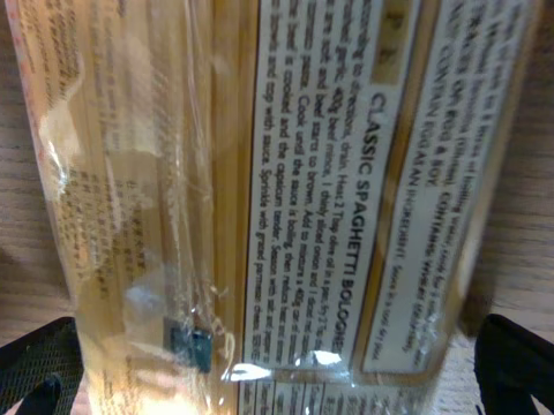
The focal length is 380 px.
1. Would you say the spot at pixel [69, 89] is behind the spot at pixel [479, 332], depth-wise, from the camera's view?
no
2. How much distance separates the camera from the spot at pixel [487, 368]?
approx. 91 mm
3. So how far away from us is the spot at pixel [37, 247] in this picture?
approx. 99 mm
4. Could you check if the spot at pixel [94, 170] is closer to the camera than 100 mm?
yes
5. Estimate the distance that separates the spot at pixel [352, 348] and the spot at pixel [479, 332].
approx. 44 mm
6. What's the range from the camera to the spot at pixel [352, 348]?
approx. 69 mm
